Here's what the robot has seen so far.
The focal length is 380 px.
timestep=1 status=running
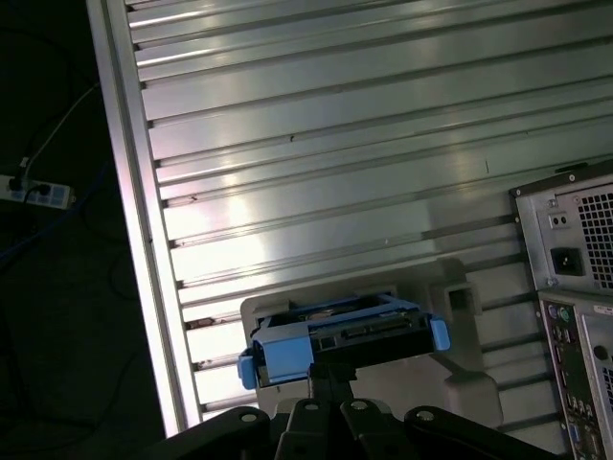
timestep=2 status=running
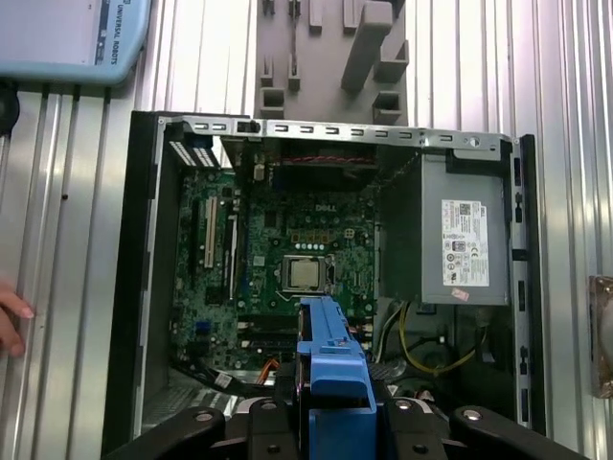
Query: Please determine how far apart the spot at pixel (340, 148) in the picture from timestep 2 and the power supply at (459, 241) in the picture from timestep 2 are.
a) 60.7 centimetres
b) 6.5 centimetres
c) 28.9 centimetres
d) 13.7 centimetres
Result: d
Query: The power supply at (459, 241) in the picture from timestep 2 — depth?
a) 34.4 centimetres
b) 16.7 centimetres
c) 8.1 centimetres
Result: a
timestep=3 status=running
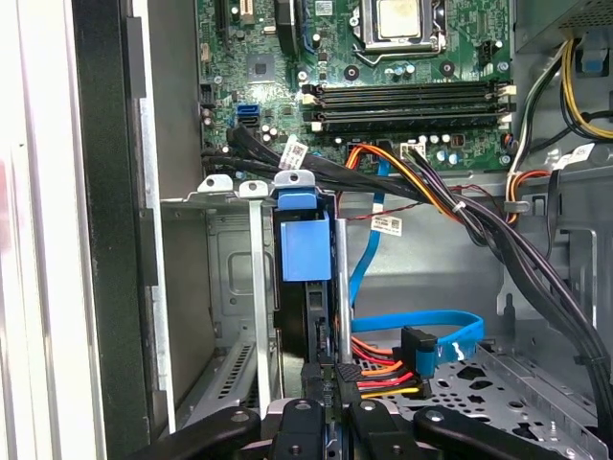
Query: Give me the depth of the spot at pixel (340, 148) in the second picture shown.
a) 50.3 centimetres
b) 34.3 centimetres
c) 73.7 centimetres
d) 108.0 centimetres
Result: b
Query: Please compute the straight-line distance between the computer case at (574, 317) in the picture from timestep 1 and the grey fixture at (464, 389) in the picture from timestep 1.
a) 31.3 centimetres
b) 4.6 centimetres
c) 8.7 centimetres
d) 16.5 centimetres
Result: d
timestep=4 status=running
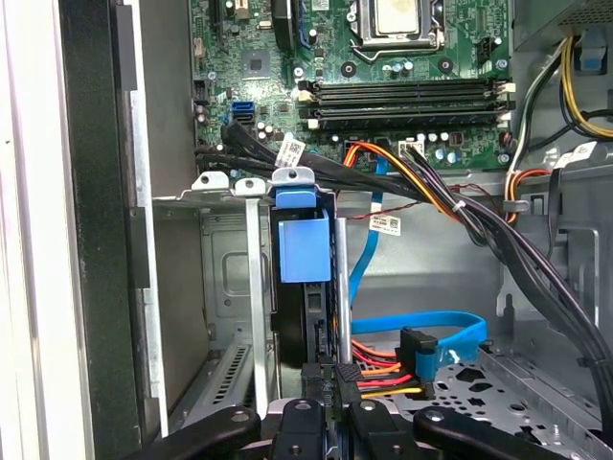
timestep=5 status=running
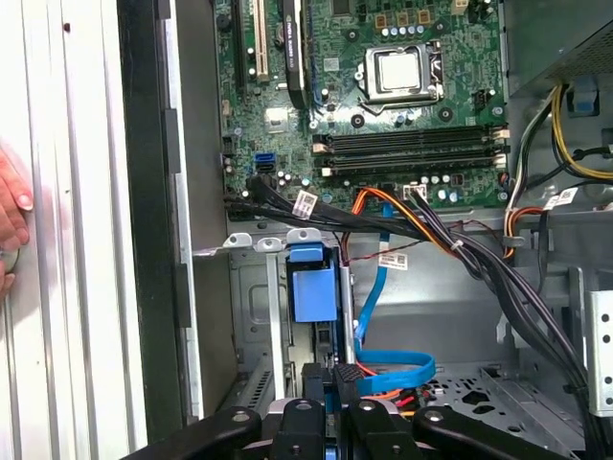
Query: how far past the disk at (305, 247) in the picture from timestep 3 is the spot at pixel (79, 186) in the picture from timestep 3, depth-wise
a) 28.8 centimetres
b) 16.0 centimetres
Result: b
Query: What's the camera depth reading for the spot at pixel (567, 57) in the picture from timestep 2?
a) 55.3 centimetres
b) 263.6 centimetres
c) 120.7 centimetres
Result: a
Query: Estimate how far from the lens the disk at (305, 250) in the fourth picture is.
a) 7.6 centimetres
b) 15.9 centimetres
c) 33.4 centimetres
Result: b
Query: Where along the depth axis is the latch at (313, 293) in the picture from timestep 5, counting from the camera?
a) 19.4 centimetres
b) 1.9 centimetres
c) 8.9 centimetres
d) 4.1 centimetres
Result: a
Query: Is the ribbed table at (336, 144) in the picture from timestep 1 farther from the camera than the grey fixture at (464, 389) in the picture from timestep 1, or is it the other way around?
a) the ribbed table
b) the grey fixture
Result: a
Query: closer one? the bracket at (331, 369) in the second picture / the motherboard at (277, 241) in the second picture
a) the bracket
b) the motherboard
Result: a
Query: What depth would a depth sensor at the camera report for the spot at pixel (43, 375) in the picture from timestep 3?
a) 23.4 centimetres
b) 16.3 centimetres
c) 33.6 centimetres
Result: c
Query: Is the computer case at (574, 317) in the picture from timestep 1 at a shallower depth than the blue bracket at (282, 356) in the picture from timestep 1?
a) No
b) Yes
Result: a
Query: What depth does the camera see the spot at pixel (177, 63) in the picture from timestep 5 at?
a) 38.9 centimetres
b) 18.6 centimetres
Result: b
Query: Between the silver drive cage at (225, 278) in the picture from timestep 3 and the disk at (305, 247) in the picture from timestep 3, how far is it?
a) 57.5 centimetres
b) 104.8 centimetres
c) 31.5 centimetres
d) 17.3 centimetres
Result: d
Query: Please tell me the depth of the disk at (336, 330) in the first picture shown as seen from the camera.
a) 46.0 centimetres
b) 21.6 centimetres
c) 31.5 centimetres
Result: b
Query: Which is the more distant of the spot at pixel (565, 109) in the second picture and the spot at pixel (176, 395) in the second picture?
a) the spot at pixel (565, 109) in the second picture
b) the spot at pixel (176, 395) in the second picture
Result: a
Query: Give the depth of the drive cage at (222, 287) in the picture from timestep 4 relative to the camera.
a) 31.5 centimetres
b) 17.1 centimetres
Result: a
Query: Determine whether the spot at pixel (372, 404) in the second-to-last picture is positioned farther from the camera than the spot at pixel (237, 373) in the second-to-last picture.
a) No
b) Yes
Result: a
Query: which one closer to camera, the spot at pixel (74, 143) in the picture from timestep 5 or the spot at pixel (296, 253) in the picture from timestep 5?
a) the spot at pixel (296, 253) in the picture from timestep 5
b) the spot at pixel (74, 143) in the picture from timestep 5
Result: a
